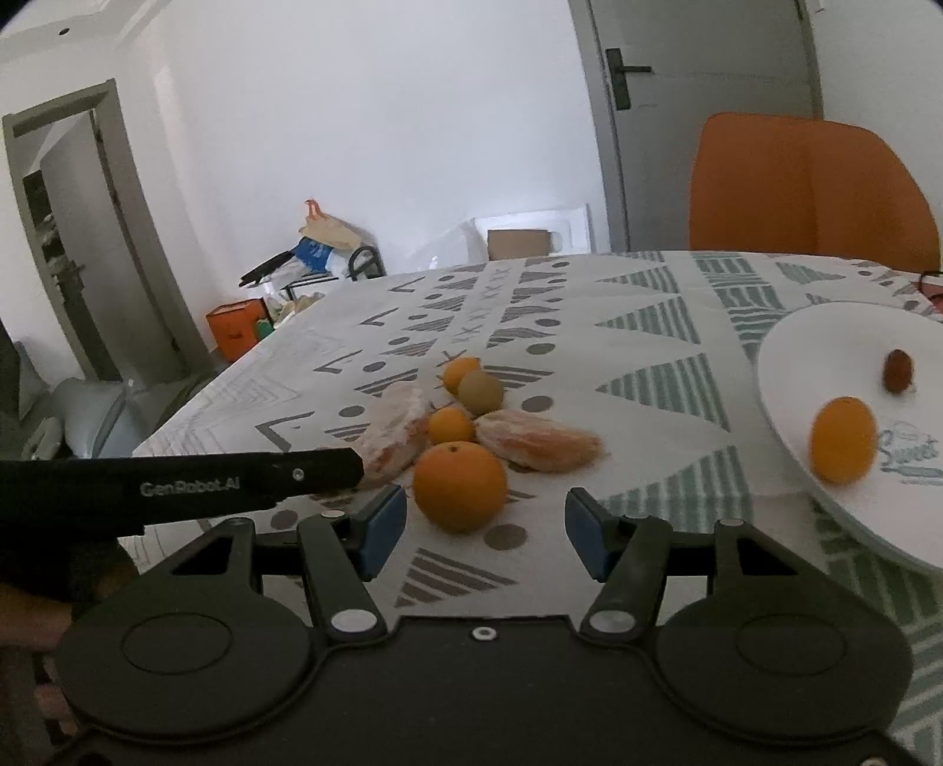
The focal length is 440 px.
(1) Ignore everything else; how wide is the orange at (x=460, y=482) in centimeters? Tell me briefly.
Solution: 4.2 cm
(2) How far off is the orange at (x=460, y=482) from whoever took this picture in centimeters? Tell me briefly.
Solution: Roughly 18.1 cm.
